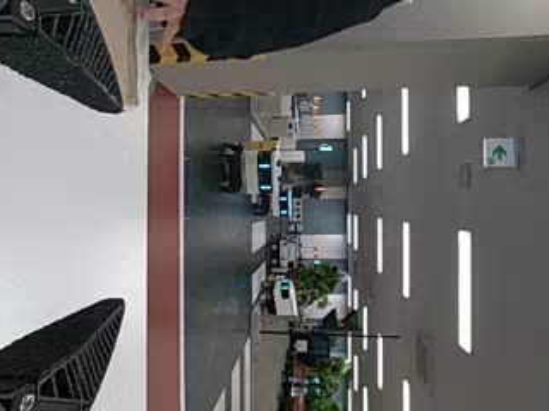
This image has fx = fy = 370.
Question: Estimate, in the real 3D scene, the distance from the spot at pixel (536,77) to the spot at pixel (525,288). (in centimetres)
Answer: 155

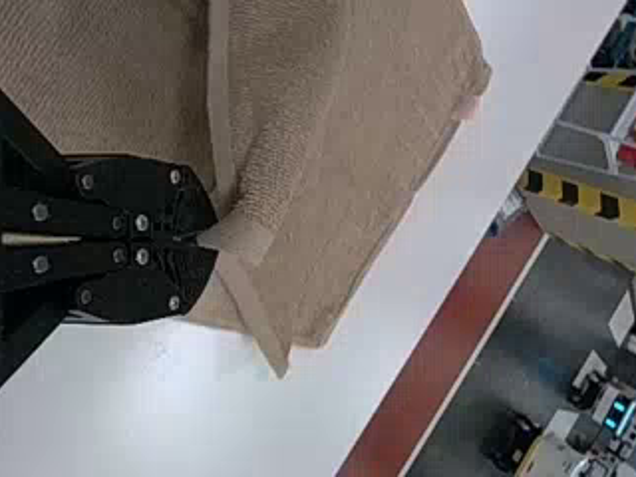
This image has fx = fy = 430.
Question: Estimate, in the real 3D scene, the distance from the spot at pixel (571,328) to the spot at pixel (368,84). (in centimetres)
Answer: 483

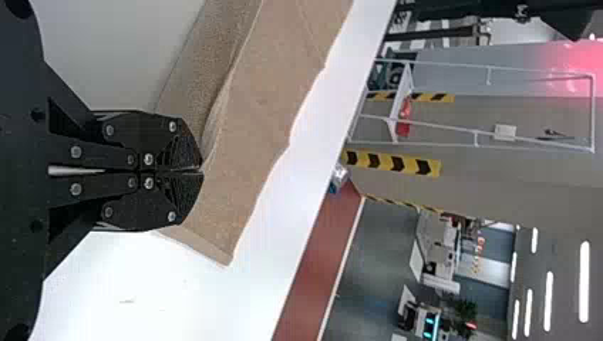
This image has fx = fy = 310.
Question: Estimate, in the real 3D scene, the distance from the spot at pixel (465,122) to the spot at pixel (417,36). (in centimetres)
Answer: 73

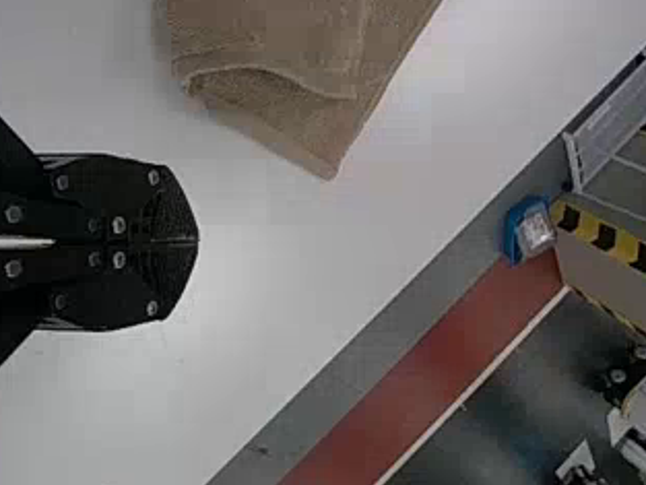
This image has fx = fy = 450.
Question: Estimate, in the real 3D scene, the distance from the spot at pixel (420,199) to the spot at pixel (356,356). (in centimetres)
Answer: 168

